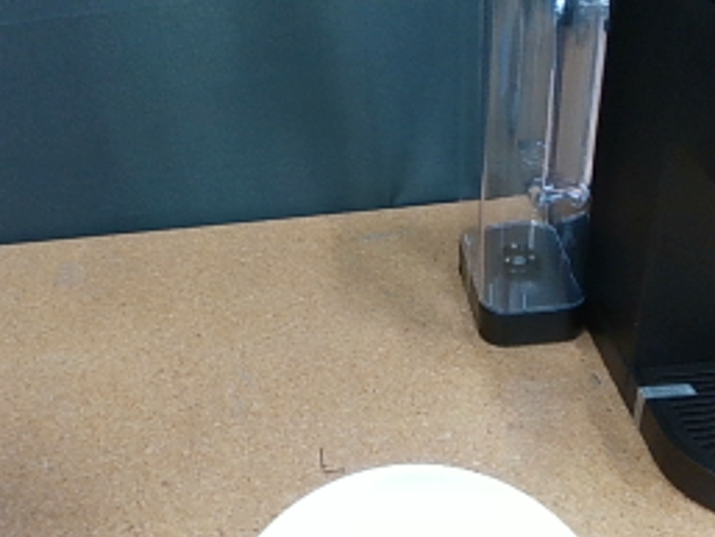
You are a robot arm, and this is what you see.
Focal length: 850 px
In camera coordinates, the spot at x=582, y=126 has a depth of 475 mm.
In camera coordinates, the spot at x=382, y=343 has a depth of 621 mm.
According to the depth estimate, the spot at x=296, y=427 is 557 mm from the camera.
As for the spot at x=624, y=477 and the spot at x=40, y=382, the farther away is the spot at x=40, y=382.
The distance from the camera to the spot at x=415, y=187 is 787 mm.
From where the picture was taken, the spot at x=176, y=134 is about 738 mm away.
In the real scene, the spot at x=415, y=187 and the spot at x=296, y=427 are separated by 306 mm, point to point.
